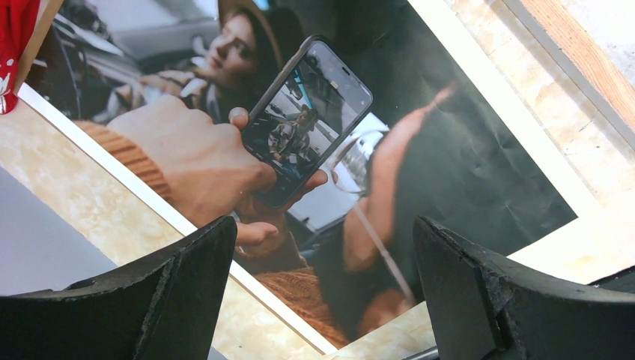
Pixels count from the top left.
How much is the distance from point 505,284 to point 366,100? Use inches. Tell me briefly. -> approx 7.6 inches
Not the pixel distance, the real one: how far is point 307,283 from point 194,46? Use inches. Tell me briefly. -> Close to 9.4 inches.
Is point 505,284 set back farther from the camera than point 326,308? -> Nope
